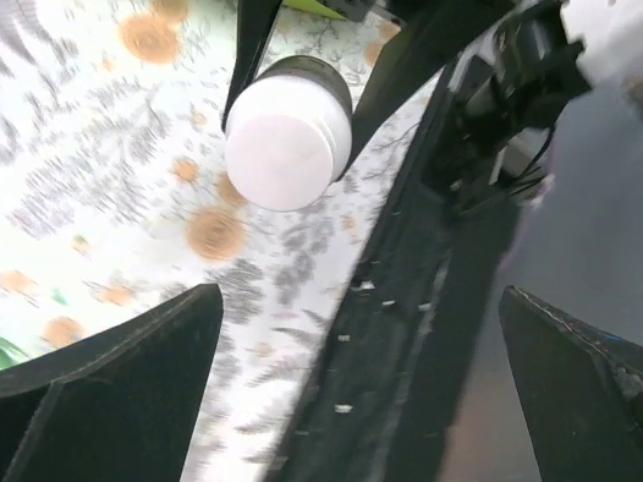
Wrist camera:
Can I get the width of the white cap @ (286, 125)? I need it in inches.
~1.9 in
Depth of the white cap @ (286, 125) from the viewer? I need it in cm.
~16.5 cm
